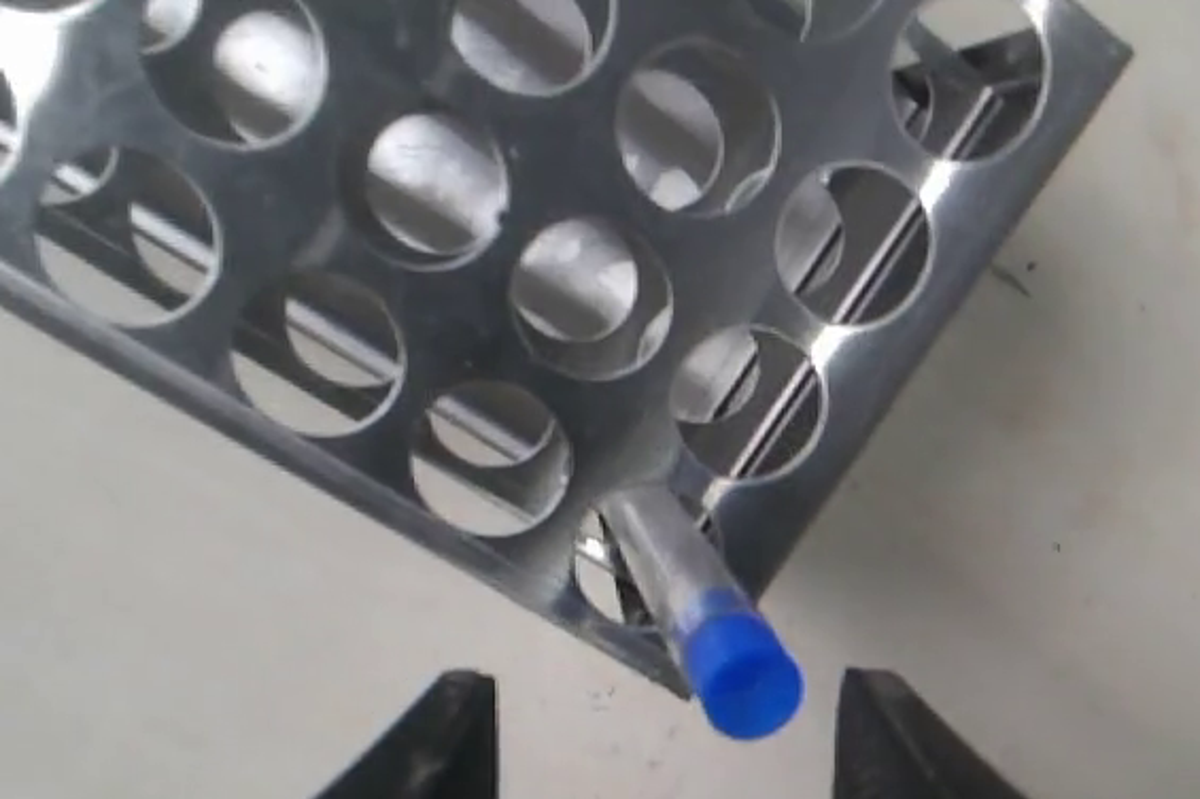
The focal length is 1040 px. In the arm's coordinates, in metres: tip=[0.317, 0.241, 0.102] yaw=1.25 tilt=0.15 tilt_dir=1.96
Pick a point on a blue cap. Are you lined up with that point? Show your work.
Blue cap: pixel (744, 674)
Spot straight below the gripper: (643, 624)
Error right in the picture ≈ 0.006 m
Error up in the picture ≈ 0.015 m (measured parallel to the ground, though from here the point appears below the landing spot)
Picture right, in the arm's axes = (cos(yaw), sin(yaw)) = (cos(1.25), sin(1.25)) = (0.315, 0.949)
Picture up, in the arm's axes = (-sin(yaw), cos(yaw)) = (-0.949, 0.315)
Move = error right × picture right + error up × picture up = 0.006 × (0.315, 0.949) + 0.015 × (-0.949, 0.315) = (-0.012, 0.010) m
Goal = tip + move = (0.317, 0.241) + (-0.012, 0.010) = (0.305, 0.251) m
Length of the move = √((-0.012)² + 0.010²) = 0.016 m
Lined up (within 0.02 m)? 0.016 < 0.02, so yes
